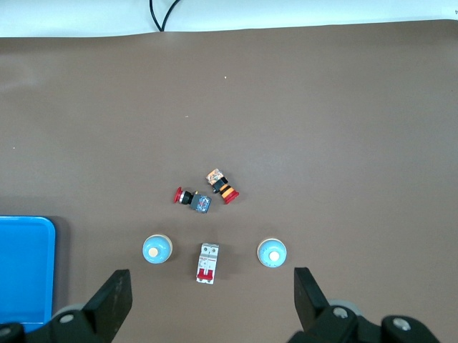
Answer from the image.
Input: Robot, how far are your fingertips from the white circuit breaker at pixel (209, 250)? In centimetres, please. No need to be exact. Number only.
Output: 43
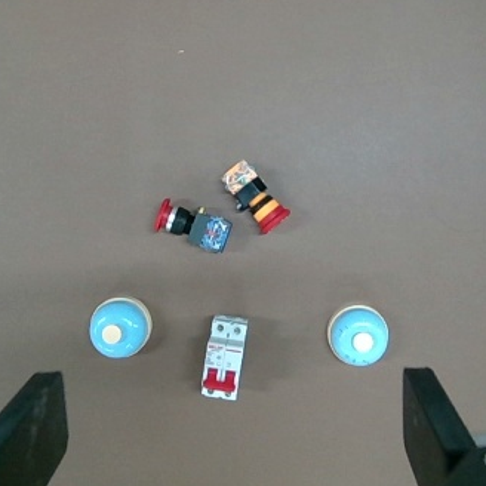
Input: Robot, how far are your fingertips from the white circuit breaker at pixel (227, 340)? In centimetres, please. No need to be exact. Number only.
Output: 42
